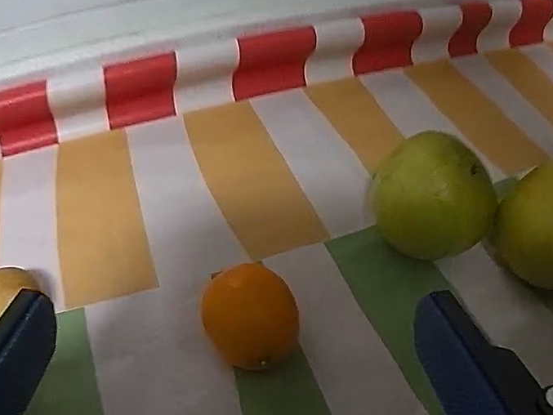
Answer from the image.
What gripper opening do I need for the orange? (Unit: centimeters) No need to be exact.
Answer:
3
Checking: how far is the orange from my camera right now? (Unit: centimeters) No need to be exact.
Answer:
15
